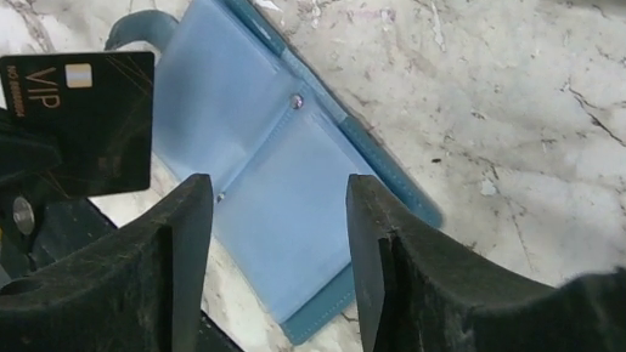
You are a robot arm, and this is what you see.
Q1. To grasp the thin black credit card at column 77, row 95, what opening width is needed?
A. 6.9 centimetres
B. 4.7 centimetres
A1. B. 4.7 centimetres

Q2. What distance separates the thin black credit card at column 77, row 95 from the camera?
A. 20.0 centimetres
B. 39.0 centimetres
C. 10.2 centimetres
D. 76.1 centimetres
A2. A. 20.0 centimetres

